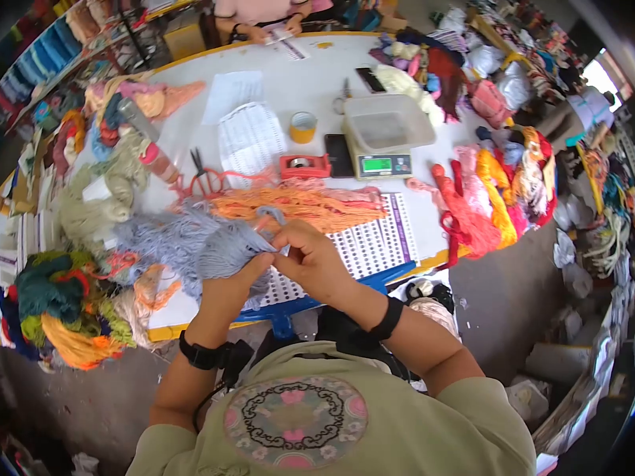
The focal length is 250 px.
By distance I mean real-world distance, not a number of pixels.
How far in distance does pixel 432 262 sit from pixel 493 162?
481 mm

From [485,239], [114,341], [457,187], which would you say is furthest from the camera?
[457,187]

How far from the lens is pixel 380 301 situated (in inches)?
12.13

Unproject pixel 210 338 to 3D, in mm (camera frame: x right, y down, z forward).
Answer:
(-137, 133, 278)

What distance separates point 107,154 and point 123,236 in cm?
38.5

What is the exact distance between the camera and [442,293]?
1.24 meters

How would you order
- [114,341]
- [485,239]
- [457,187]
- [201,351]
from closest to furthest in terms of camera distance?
[201,351] → [114,341] → [485,239] → [457,187]

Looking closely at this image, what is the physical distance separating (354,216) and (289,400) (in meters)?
0.56

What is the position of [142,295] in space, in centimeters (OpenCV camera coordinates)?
(-49.0, 16.2, 54.5)

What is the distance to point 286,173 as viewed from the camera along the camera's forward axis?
0.69 meters

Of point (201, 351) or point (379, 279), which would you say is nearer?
point (201, 351)

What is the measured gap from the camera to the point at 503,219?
0.73 metres

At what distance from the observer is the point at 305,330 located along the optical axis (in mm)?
1206

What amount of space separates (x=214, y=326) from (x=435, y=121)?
102.1 cm

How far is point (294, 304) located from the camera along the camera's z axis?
0.65 meters

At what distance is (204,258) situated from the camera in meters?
0.28

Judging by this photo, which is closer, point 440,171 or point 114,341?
point 114,341

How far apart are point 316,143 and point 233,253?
0.58 m

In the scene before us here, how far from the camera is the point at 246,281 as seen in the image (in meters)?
0.29

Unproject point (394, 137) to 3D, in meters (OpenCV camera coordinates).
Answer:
(0.242, -0.310, 0.686)

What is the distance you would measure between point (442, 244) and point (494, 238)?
0.803 ft

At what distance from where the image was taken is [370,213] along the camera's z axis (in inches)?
28.22

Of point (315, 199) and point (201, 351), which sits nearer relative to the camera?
point (201, 351)
